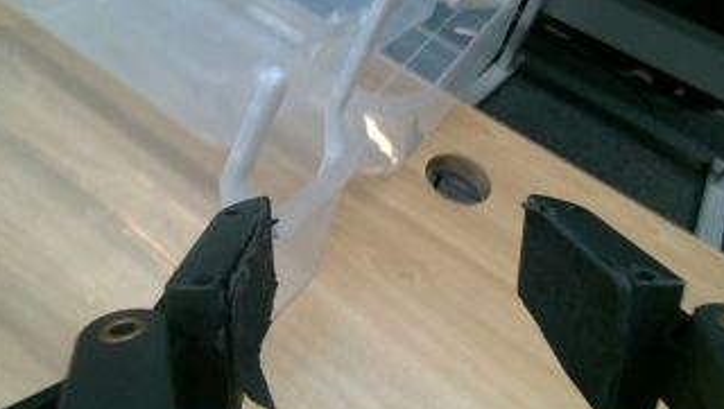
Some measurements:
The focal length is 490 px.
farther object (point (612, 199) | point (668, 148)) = Point (668, 148).
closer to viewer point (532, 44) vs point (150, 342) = Point (150, 342).
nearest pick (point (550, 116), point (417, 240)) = Point (417, 240).
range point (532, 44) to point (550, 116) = 43 cm.
